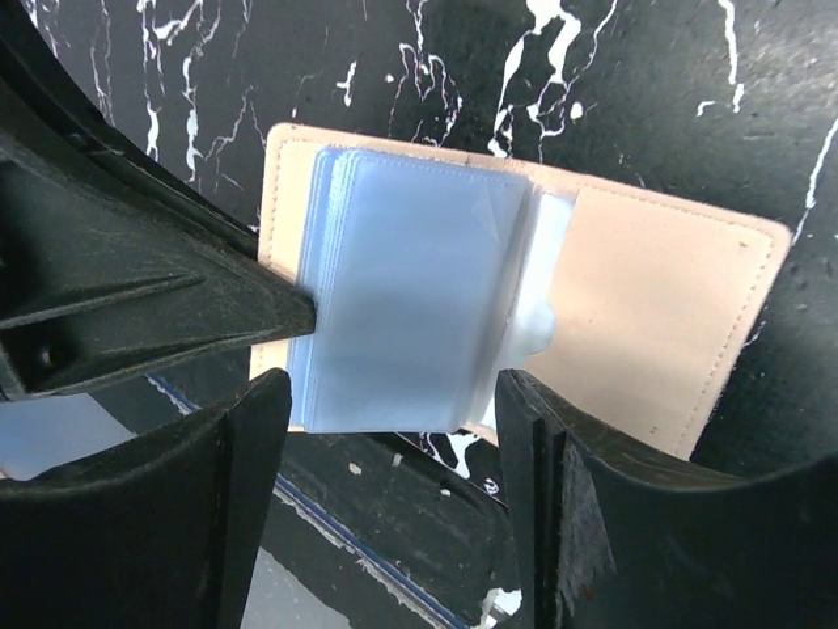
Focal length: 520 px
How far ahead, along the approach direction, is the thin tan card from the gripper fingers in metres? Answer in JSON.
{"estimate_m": 0.011}

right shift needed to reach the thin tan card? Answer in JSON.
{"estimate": true}

